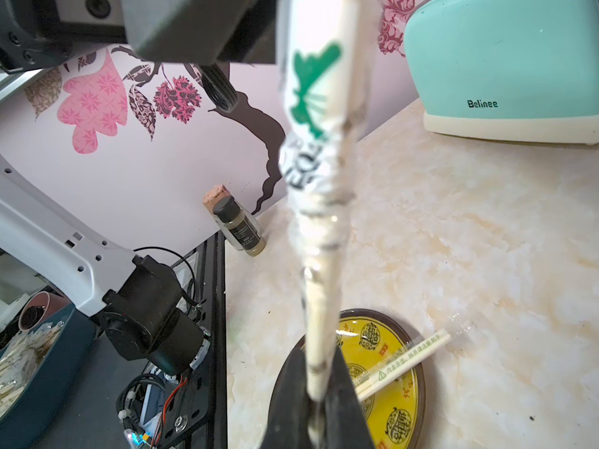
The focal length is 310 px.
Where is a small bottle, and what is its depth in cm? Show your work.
Location: (239, 229)
Edges: (219, 200), (261, 251)
Span in the image = √((261 - 219)² + (251 - 200)²) = 66 px
Real span ≈ 11.3 cm
Distance = focal length × real span / span in the image = 310 × 11.3 / 66 = 53.1 cm
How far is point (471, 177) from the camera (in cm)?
41.2
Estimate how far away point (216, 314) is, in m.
0.487
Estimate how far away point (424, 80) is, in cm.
47.4
